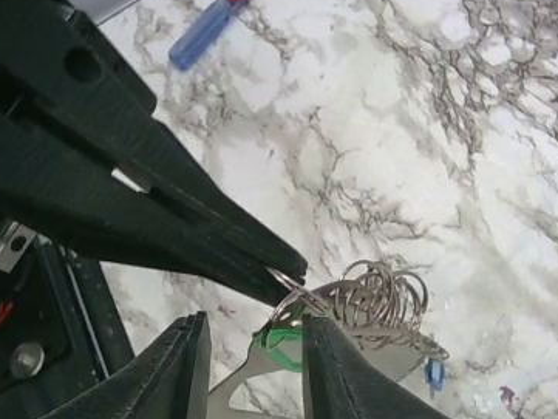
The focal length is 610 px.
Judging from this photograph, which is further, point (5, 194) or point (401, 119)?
point (401, 119)

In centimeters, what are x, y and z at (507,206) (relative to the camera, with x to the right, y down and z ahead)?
(15.8, -0.2, 42.0)

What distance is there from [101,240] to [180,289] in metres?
0.29

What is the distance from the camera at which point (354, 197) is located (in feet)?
1.50

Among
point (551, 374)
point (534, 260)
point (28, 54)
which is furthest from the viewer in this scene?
point (534, 260)

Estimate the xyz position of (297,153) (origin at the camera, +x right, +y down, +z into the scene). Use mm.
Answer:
(15, -44, 491)

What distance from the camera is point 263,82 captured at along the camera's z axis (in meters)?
0.54

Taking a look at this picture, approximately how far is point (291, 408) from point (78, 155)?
0.942 ft

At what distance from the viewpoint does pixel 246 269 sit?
0.548ft

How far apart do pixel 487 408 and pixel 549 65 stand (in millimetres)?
265

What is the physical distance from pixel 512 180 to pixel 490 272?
0.238 feet

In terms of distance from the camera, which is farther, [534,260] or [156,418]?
[534,260]

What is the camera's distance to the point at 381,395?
0.09 m

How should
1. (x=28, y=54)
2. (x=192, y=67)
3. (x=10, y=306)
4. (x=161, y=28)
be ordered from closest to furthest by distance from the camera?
(x=28, y=54)
(x=10, y=306)
(x=192, y=67)
(x=161, y=28)

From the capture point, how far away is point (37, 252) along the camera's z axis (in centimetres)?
50.7

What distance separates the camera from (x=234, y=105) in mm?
535

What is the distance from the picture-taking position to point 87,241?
180 millimetres

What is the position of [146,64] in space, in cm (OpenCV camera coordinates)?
(-12.8, -13.9, 59.3)

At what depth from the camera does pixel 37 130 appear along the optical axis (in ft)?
0.48

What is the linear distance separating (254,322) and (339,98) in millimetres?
200

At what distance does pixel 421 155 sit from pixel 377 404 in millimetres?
389

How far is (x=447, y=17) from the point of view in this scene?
517 millimetres

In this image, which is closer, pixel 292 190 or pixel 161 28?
pixel 292 190
